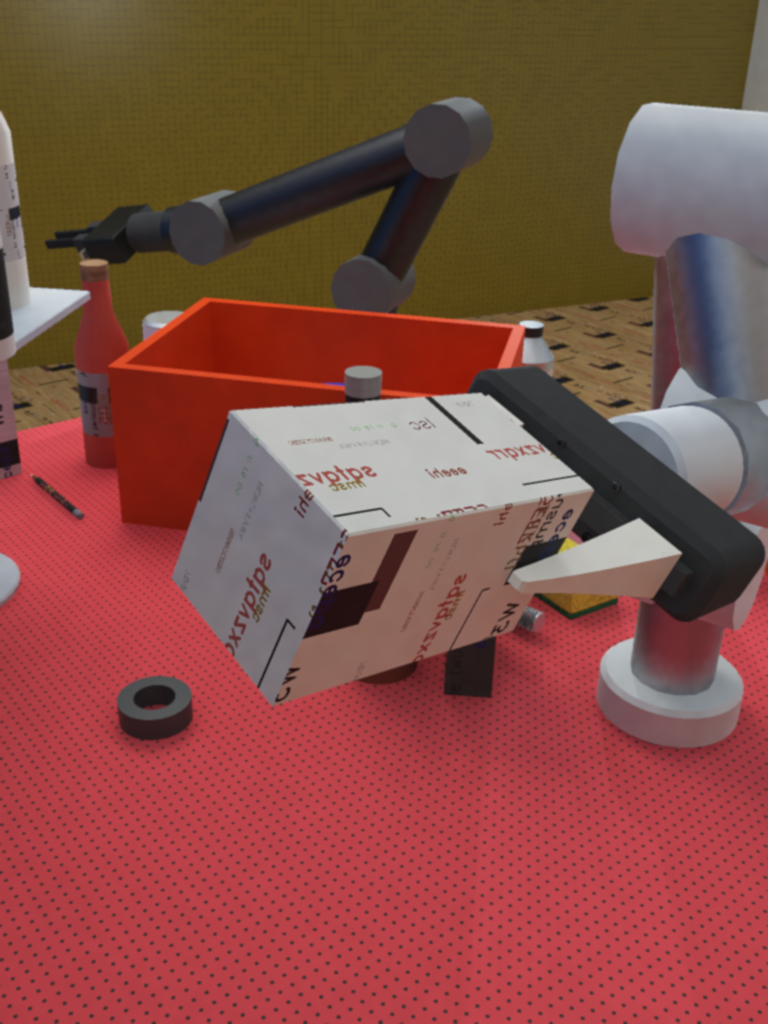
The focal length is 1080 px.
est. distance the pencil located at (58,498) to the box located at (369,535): 897 millimeters
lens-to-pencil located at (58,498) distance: 1159 millimeters
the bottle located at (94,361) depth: 1188 millimeters
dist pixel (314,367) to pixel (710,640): 630 millimeters
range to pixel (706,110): 591 millimeters
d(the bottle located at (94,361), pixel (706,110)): 776 millimeters
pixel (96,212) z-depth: 3584 millimeters
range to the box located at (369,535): 331 millimeters
